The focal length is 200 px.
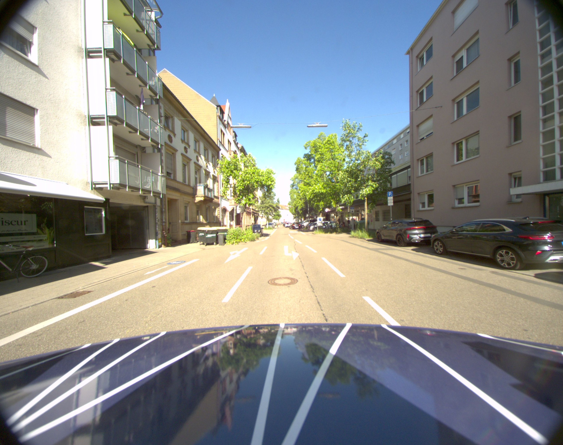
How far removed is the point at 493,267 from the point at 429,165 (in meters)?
11.1

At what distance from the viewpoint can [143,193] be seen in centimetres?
991

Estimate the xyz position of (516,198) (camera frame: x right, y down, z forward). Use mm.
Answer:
(11286, -1248, 9528)

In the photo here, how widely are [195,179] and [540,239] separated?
2050cm

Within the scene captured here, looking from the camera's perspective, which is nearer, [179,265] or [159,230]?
[179,265]

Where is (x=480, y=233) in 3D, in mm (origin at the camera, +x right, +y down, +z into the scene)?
(6766, 298, 6759)

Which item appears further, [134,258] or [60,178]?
[134,258]

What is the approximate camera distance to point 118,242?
12.5 meters

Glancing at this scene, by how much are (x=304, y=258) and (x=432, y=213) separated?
468 inches

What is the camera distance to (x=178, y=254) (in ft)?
37.8

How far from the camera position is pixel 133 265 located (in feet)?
28.1

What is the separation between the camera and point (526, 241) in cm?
558

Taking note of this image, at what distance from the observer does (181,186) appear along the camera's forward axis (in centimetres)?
1592

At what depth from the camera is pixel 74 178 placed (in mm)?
7819

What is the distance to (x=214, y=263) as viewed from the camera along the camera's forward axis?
28.0 feet

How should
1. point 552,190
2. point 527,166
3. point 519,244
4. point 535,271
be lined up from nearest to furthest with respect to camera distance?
point 519,244
point 535,271
point 552,190
point 527,166

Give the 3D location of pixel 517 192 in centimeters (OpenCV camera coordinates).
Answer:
(989, -134, 833)

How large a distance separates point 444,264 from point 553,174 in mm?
6626

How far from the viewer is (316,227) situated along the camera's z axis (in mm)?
30030

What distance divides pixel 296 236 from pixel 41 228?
60.9 feet

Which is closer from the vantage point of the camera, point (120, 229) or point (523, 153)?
point (523, 153)

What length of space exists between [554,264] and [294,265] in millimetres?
6978

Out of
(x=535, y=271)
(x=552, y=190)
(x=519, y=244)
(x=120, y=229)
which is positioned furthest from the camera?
(x=120, y=229)
